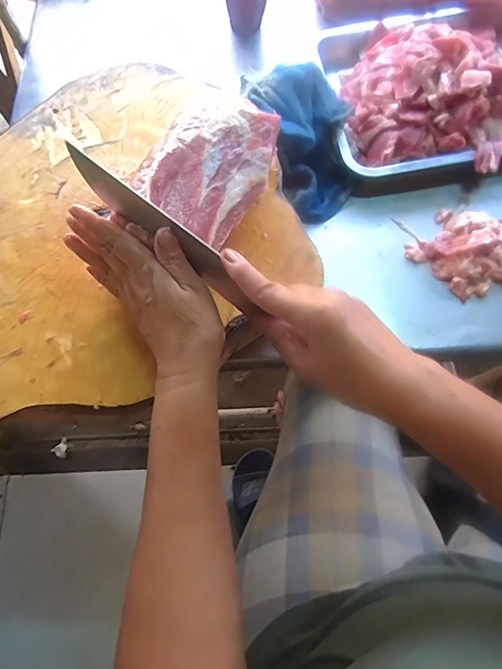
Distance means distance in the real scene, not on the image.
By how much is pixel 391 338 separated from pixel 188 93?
14.84 inches

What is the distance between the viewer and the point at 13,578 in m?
1.022

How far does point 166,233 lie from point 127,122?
242 mm

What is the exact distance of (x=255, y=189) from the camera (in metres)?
0.383

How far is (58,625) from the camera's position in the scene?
1.018 metres

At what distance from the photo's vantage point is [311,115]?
520 mm

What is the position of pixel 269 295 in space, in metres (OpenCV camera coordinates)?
(0.013, -0.030, 0.318)

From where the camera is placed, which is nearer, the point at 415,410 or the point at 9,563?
the point at 415,410

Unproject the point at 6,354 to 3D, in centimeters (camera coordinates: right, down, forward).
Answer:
(-21.9, 1.6, 38.4)

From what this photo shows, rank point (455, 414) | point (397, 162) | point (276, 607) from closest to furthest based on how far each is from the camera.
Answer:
point (455, 414)
point (276, 607)
point (397, 162)

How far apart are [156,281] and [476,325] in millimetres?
368

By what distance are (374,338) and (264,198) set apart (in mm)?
205

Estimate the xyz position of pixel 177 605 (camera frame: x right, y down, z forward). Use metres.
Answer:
(-0.049, 0.175, 0.308)

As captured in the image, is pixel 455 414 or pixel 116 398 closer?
pixel 455 414

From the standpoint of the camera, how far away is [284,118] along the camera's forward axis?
0.510 metres

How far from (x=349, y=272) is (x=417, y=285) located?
78 mm

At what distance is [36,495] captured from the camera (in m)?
1.061

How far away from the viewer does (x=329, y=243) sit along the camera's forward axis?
53.7 centimetres

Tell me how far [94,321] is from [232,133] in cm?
21.2

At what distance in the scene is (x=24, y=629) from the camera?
1.004 metres

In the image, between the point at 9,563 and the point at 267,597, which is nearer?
the point at 267,597

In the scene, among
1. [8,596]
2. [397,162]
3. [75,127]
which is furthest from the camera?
[8,596]

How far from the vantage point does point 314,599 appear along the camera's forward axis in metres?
0.413
